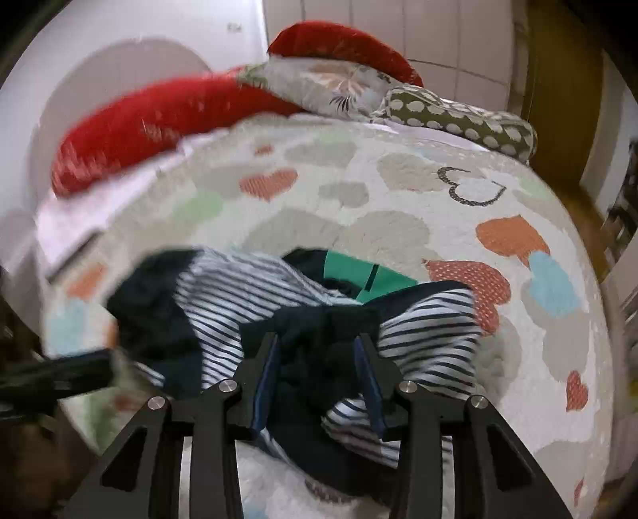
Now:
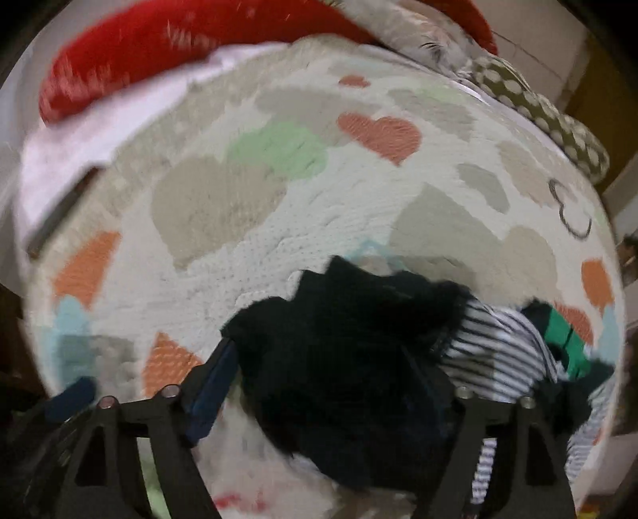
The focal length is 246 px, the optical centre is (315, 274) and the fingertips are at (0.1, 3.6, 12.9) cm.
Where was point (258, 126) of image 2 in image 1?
[191, 197]
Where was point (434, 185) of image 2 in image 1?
[292, 205]
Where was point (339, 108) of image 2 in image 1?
[245, 173]
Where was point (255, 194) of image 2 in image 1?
[179, 235]
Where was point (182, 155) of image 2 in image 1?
[147, 220]
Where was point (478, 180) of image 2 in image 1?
[339, 191]
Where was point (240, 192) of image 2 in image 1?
[172, 235]
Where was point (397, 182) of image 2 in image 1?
[264, 211]
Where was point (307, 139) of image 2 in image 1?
[215, 199]
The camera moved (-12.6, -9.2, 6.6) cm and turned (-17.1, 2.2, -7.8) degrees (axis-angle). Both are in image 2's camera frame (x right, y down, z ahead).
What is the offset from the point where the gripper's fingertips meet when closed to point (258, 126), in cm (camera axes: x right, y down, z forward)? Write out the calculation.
In image 1: (191, 197)
Lens distortion: too large to triangulate
Depth by eye ≈ 21.6 cm
Right of the camera ≈ -5.8 cm
Down from the camera ≈ -15.4 cm
From the fingertips = (right, down, depth) − fingertips = (-5.8, -15.4, 21.6) − (0.1, 3.6, 12.9) = (-5.9, -19.0, 8.7) cm
Is that point where the fingertips would close? no
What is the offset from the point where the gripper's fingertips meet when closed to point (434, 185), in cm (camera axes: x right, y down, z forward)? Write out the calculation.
In image 1: (292, 205)
Lens distortion: too large to triangulate
Depth by eye ≈ 18.8 cm
Right of the camera ≈ 10.5 cm
Down from the camera ≈ -7.9 cm
From the fingertips = (right, down, depth) − fingertips = (10.5, -7.9, 18.8) − (0.1, 3.6, 12.9) = (10.4, -11.5, 5.9) cm
Is that point where the fingertips would close? no
